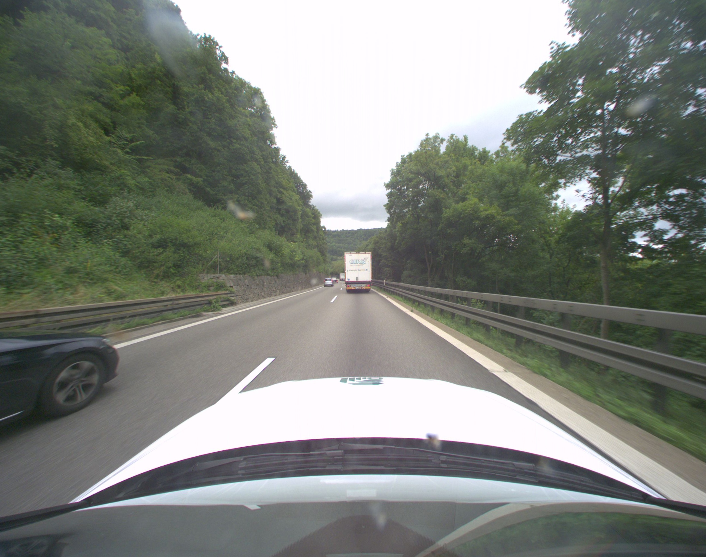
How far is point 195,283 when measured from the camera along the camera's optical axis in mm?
13477

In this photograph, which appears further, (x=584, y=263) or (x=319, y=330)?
(x=584, y=263)

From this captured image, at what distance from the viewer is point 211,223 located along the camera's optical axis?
16.5 metres

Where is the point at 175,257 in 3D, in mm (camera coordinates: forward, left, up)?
(12798, 8867, 924)

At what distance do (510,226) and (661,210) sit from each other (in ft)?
22.0

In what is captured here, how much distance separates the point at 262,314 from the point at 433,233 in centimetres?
1921

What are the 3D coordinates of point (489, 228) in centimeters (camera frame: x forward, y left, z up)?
(1677, -832, 301)

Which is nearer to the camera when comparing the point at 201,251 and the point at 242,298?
the point at 201,251

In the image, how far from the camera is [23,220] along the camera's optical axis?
29.9 feet

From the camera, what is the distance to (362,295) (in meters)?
22.8

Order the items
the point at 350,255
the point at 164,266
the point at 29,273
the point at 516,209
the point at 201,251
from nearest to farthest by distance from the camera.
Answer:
the point at 29,273 < the point at 164,266 < the point at 201,251 < the point at 516,209 < the point at 350,255

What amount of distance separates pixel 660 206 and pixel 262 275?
2186cm

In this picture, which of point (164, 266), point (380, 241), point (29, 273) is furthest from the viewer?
point (380, 241)

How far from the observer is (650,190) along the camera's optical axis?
10.2 m

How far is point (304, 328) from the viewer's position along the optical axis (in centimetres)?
803

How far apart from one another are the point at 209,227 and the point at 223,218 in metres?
4.50

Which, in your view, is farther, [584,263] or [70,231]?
[584,263]

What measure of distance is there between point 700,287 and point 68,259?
1869 centimetres

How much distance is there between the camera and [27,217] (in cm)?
868

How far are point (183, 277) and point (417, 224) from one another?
2374cm

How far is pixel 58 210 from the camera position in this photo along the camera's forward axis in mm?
10740

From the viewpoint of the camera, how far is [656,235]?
427 inches

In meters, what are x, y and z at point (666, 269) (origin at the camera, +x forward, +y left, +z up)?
(9.48, -11.07, 0.27)
